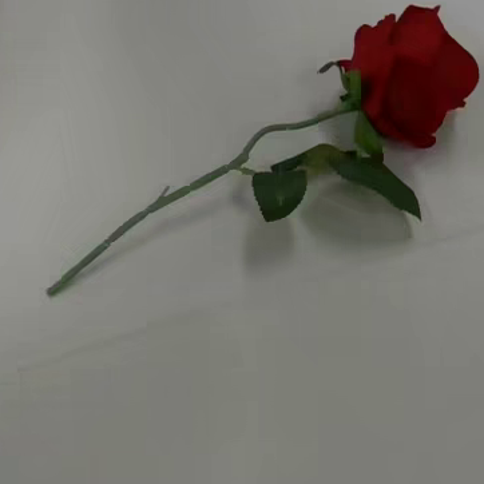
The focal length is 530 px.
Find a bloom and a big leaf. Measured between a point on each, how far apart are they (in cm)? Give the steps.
Bloom: pixel (408, 78), depth ~ 29.1 cm
Big leaf: pixel (274, 197), depth ~ 30.2 cm
Difference across the image ~ 9.8 cm
Depth difference = 30.2 - 29.1 = 1.1 cm
Total distance = sqrt(difference across the image**2 + depth difference**2) = sqrt(9.8**2 + 1.1**2) = 9.9 cm
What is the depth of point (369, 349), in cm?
29.5
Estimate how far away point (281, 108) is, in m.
0.381
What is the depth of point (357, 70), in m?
0.308
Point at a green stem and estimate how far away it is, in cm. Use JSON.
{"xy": [237, 163], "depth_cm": 37.2}
